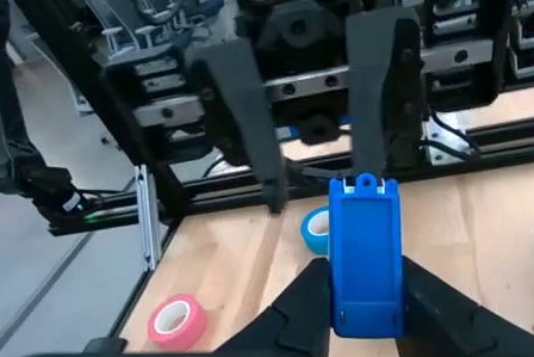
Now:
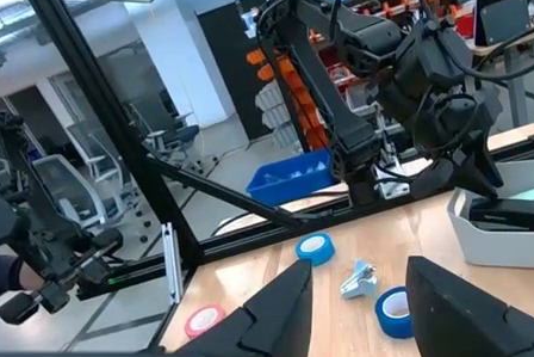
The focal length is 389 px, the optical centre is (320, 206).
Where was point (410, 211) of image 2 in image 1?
[465, 188]
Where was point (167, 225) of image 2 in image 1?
[141, 167]
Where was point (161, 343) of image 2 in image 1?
[122, 335]
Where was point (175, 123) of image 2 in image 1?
out of view
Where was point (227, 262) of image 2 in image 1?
[219, 217]
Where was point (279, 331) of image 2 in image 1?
on the gripper
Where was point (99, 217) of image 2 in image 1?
hidden
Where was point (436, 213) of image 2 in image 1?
[504, 200]
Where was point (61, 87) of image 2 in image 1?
out of view
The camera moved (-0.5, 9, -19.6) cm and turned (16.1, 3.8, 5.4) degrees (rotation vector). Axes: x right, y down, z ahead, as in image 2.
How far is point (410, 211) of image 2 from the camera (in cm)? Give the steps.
In image 1: (465, 188)
Lens distortion: small
Without the rotation = (465, 188) rotated by (-16.1, -3.8, -5.4) degrees = (442, 285)
Parallax in y = 285 − 211 = 74 px
Pixels from centre = 285 − 206 = 79 px
Depth = (focal length × move down − pixels from centre × move ahead) ÷ parallax = (389 × 9 − 79 × (-19.6)) ÷ 74 = (3501 − (-1548.4)) ÷ 74 = 5049.4 ÷ 74 = 68.2 cm
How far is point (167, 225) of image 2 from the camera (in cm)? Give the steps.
In image 1: (141, 167)
Lens distortion: small
Without the rotation = (141, 167) rotated by (-16.1, -3.8, -5.4) degrees = (107, 297)
Parallax in y = 297 − 225 = 72 px
Pixels from centre = 297 − 206 = 91 px
Depth = (focal length × move down − pixels from centre × move ahead) ÷ parallax = (389 × 9 − 91 × (-19.6)) ÷ 72 = (3501 − (-1783.6)) ÷ 72 = 5284.6 ÷ 72 = 73.4 cm
